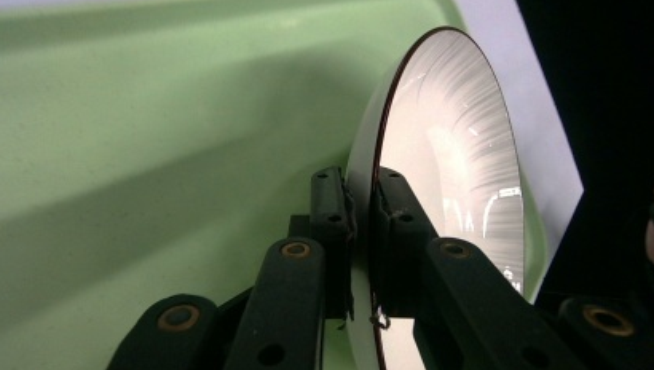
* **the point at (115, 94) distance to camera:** 12 centimeters.
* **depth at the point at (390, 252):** 8 centimeters.
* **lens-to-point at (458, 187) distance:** 21 centimeters.
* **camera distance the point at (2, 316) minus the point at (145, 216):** -3 centimeters.
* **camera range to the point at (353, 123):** 20 centimeters.
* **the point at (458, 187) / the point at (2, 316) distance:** 21 centimeters.
